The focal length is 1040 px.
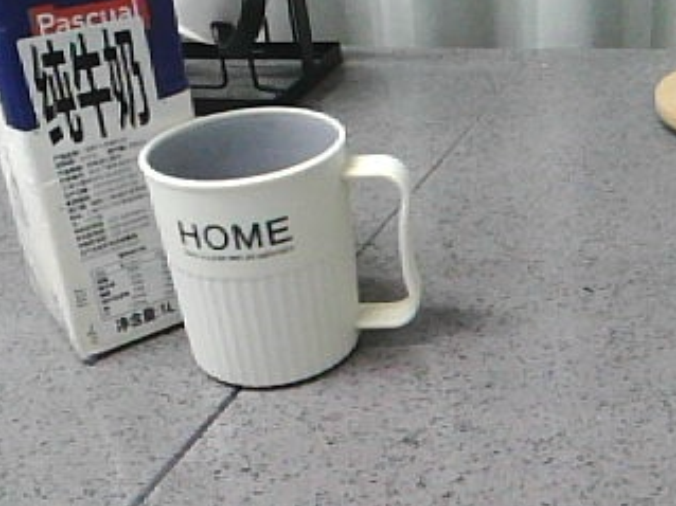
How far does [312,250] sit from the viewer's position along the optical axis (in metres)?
0.413

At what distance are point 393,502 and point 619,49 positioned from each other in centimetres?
52.2

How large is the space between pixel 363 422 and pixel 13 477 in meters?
0.136

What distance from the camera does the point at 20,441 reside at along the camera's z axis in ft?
1.393

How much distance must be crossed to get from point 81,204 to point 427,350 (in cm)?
15.7

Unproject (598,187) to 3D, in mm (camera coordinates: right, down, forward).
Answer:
(144, -36, 573)

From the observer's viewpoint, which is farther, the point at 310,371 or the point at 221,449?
the point at 310,371

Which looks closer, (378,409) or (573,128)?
(378,409)

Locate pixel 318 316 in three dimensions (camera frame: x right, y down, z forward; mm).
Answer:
(-8, 26, 428)

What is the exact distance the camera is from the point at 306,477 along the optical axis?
382 millimetres

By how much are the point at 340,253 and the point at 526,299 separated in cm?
10.2

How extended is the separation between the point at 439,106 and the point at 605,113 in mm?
110

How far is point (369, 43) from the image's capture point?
0.879 meters

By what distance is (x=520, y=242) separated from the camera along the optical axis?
529mm

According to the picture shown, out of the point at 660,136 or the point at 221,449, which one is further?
the point at 660,136

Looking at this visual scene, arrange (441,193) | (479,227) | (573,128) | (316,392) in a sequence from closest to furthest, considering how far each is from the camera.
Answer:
(316,392) → (479,227) → (441,193) → (573,128)

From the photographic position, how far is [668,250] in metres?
0.502

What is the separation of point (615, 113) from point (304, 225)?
334mm

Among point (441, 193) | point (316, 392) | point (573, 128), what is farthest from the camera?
point (573, 128)

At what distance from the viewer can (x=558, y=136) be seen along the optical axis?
0.643 metres

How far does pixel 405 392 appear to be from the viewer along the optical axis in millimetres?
422

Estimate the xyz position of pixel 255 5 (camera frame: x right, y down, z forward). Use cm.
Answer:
(-5.0, -15.1, 65.6)

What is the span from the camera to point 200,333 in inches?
17.17
